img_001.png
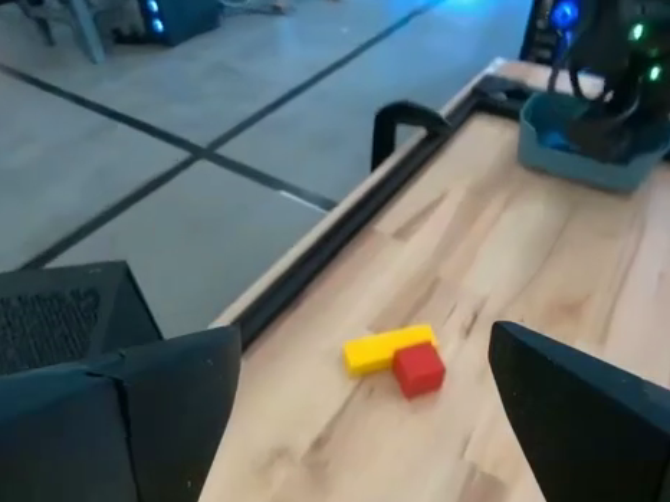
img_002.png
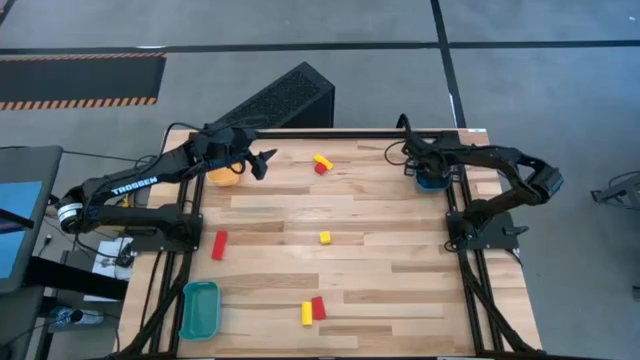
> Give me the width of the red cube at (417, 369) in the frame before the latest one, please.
1.5 in
